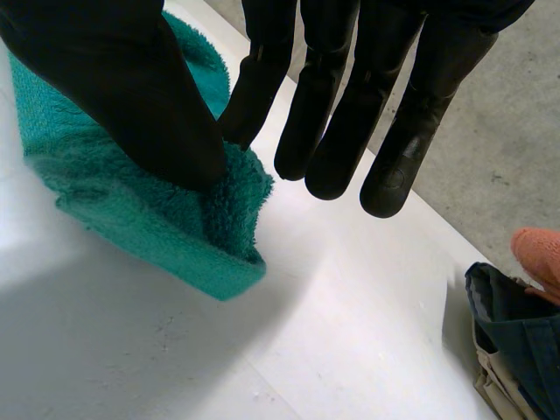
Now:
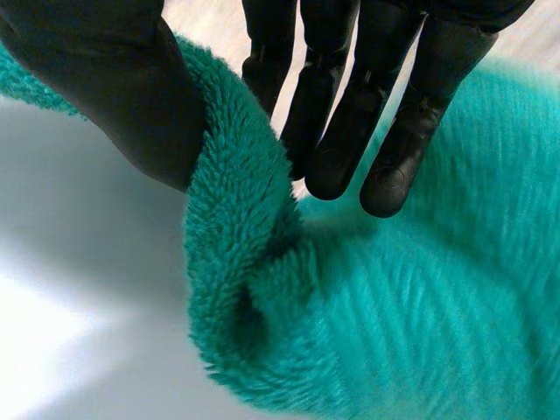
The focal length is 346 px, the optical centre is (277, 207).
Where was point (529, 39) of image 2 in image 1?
out of view
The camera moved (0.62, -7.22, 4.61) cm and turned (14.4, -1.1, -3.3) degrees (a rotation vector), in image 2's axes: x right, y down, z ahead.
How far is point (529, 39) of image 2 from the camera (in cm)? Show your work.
Same point in image 1: out of view, so can't triangulate
Estimated depth ≈ 49.8 cm
